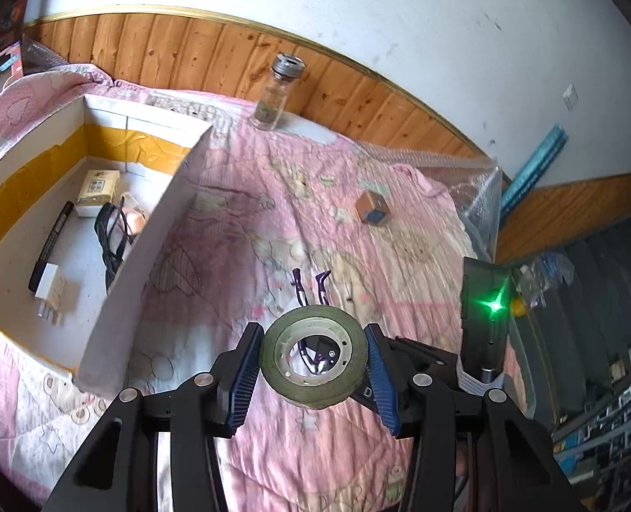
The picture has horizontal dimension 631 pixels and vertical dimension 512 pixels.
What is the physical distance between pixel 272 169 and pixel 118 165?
278 millimetres

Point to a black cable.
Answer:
(110, 235)

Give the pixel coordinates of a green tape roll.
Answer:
(313, 356)

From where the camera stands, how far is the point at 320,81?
560 mm

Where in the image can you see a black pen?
(51, 245)

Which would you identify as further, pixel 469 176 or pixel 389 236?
pixel 469 176

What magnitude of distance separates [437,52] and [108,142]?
0.760 meters

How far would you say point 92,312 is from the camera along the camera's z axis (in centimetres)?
20.1

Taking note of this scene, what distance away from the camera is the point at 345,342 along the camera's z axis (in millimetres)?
111

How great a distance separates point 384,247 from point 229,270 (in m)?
0.299

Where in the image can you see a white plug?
(51, 292)

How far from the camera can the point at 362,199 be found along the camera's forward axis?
1.693 feet

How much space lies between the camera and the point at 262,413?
0.761 feet

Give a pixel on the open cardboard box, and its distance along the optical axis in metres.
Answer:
[142,245], 0.171 metres

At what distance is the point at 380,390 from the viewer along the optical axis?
84mm

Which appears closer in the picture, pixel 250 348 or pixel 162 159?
pixel 250 348

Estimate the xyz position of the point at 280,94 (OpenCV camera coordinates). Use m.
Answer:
(-0.075, -0.355, 0.498)

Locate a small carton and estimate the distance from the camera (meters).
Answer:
(97, 186), 0.253 meters

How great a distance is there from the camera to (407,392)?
0.074 meters

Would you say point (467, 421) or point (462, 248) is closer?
point (467, 421)

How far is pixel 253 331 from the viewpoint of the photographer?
110 millimetres

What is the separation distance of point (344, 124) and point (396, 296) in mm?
503

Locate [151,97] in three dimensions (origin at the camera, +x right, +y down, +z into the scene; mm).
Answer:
(-388, -383, 455)
